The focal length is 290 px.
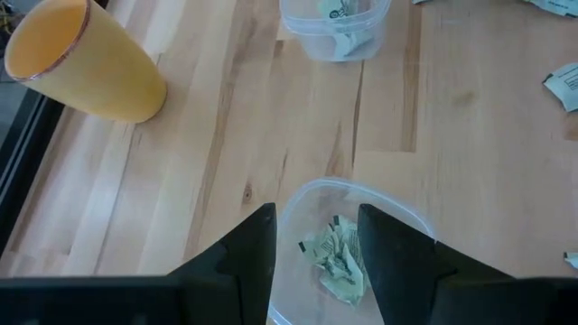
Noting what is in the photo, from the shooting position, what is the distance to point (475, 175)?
0.193 m

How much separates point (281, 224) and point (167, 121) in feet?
0.540

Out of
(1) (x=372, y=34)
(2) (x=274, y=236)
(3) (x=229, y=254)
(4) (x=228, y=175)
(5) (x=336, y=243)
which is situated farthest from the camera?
(4) (x=228, y=175)

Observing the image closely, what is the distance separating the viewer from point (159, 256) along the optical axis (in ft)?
0.816

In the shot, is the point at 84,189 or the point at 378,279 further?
the point at 84,189

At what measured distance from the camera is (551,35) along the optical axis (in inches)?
8.12

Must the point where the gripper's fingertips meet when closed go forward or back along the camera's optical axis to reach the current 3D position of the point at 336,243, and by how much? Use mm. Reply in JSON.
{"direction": "forward", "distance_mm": 87}

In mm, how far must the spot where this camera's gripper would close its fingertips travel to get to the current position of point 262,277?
37

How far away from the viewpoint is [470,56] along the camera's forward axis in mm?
220

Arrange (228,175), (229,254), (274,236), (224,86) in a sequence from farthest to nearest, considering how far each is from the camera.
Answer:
(224,86) > (228,175) > (274,236) > (229,254)

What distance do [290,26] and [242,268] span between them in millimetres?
197

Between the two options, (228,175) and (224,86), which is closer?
(228,175)

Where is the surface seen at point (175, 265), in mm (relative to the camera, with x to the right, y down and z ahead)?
(-96, 83, 241)

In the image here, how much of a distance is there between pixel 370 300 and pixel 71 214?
0.299m

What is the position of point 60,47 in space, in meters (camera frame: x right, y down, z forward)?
(-0.201, -0.102, 0.251)

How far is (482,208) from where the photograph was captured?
186 mm

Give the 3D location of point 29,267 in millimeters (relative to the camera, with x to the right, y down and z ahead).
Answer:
(-263, 103, 291)

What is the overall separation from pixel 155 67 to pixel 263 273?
0.284 metres

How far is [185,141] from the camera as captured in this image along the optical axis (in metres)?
0.280

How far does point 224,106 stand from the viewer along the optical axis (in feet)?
0.914

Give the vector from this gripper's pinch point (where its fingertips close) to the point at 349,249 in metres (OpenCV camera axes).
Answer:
(0.028, 0.036, 0.082)

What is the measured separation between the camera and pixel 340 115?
0.238 meters

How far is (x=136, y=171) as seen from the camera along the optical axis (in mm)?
287

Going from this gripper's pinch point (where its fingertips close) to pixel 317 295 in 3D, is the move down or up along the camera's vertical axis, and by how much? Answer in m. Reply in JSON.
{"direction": "down", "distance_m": 0.070}

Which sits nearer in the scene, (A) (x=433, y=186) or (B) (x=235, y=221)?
(A) (x=433, y=186)

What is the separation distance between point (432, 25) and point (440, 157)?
0.115 meters
